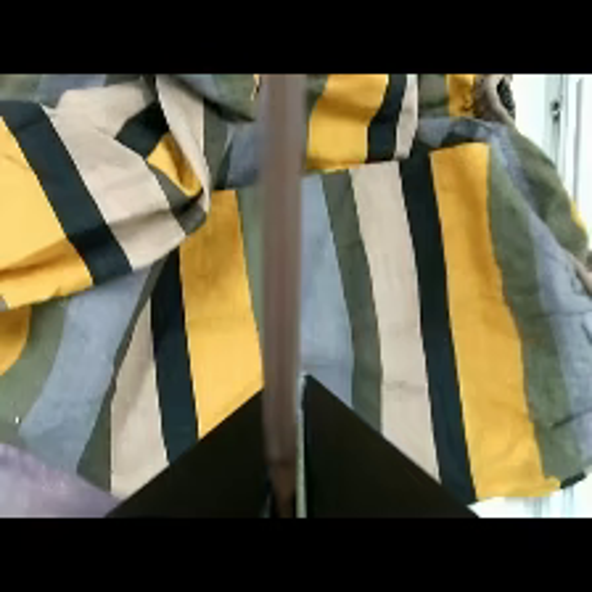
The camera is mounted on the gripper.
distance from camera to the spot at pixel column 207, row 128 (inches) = 9.7
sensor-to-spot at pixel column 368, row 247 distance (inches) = 11.3
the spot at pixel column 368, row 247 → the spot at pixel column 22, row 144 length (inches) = 5.9
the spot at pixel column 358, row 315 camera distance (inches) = 11.0
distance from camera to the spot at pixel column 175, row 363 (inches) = 10.3
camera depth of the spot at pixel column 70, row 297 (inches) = 8.6
